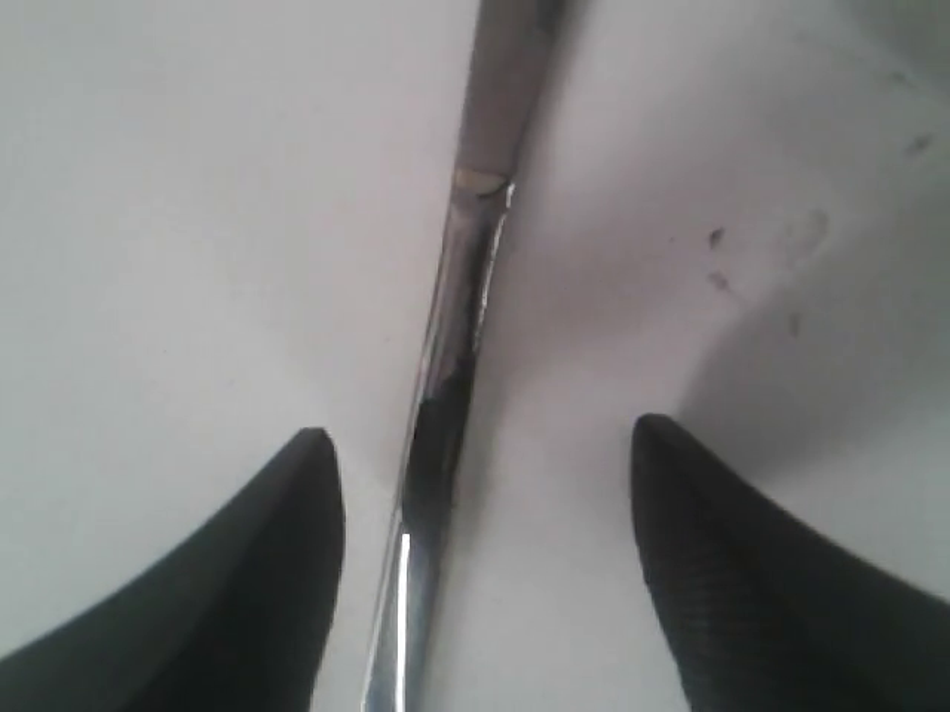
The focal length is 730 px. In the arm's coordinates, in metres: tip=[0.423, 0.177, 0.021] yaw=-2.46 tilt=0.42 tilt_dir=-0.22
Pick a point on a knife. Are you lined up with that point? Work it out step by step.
Knife: at (463, 297)
Spot straight below the gripper: (500, 484)
Error right in the image ≈ -0.008 m
Error up in the image ≈ 0.036 m
Image right, in the arm's axes = (cos(yaw), sin(yaw)) = (cos(-2.46), sin(-2.46)) = (-0.777, -0.630)
Image up, in the arm's axes = (-sin(yaw), cos(yaw)) = (0.630, -0.777)
Move = error right * image right + error up * image up = -0.008 * (-0.777, -0.630) + 0.036 * (0.630, -0.777) = (0.029, -0.023) m
New position = tip + move = (0.423, 0.177) + (0.029, -0.023) = (0.452, 0.154) m
Length of the move = sqrt(0.029^2 + (-0.023)^2) = 0.037 m
Lined up (within 0.02 m)? 0.037 >= 0.02, so no
